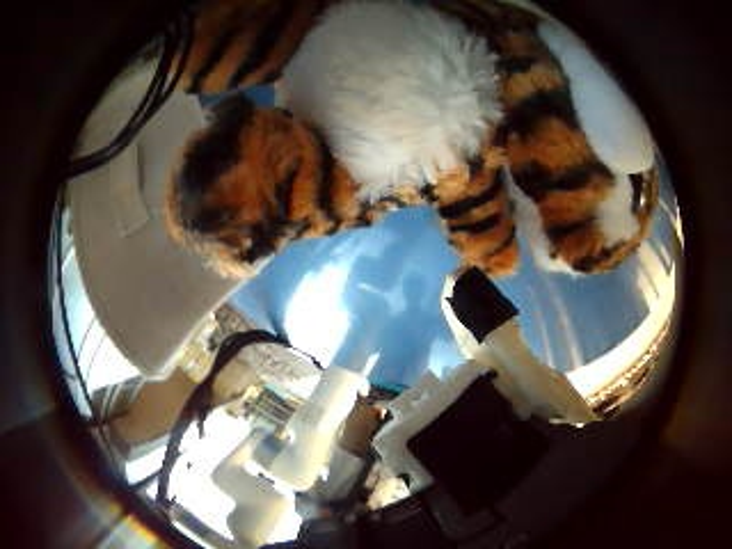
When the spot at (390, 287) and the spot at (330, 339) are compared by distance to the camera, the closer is the spot at (390, 287).
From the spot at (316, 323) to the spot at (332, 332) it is 0.024 metres.
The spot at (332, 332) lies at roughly 0.217 metres from the camera.
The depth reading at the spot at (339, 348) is 0.245 metres.
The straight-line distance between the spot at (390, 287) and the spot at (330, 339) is 0.155 metres.
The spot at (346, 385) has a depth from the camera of 0.341 metres.
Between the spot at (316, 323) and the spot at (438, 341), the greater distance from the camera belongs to the spot at (316, 323).
